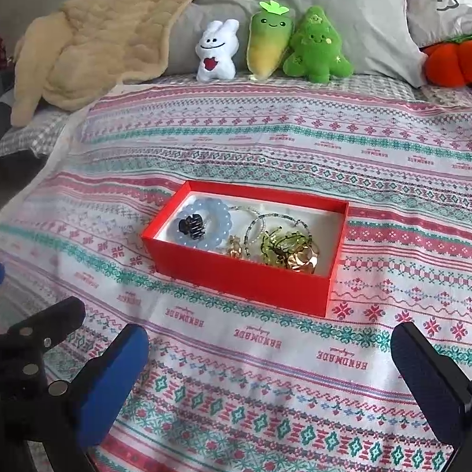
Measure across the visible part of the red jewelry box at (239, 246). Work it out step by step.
True span: about 10.8 cm
Edges: (229, 293), (253, 186)
Span in pixels = sqrt((253 - 229)^2 + (293 - 186)^2) = 110 px
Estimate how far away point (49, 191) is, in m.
0.407
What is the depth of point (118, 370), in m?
0.078
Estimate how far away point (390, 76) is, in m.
0.657
